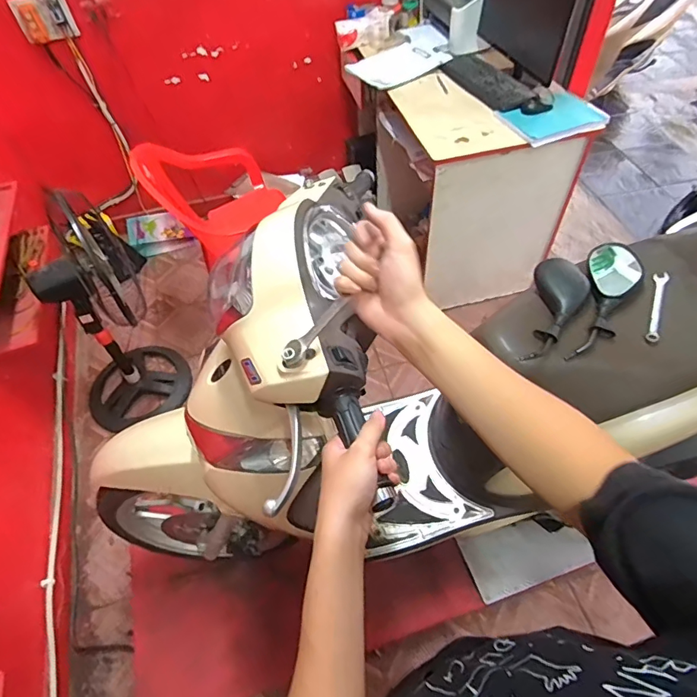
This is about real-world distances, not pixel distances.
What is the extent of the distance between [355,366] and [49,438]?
4.861 ft

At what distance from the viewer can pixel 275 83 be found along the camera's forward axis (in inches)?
81.02

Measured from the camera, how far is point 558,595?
1.353 meters

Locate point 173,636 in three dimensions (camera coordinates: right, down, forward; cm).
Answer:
(-45.8, 75.5, 123.4)

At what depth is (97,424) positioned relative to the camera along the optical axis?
1.763 meters

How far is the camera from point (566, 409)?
449 mm

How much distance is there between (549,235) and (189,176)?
5.197ft

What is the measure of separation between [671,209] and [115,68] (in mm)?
2516

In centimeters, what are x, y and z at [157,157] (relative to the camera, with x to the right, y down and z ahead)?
(-62.8, -63.0, 155.1)

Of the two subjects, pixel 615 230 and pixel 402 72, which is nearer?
pixel 402 72

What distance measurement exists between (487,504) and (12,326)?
1419 mm

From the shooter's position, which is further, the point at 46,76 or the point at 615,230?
the point at 615,230

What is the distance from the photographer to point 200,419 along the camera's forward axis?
762 millimetres

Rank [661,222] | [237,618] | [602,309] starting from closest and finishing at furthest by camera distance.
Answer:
[602,309] < [237,618] < [661,222]

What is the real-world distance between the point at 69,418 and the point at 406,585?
52.16 inches

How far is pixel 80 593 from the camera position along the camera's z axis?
4.644 ft

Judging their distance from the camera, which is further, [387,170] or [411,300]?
[387,170]

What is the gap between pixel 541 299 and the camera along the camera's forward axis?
0.899 metres

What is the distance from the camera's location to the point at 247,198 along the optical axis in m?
1.787

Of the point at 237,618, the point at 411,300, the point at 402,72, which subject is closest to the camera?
the point at 411,300

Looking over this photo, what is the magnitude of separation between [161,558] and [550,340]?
116.5 centimetres

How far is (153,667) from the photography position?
3.941 ft

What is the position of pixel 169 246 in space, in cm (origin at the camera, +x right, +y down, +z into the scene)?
(-85.6, -48.7, 225.3)
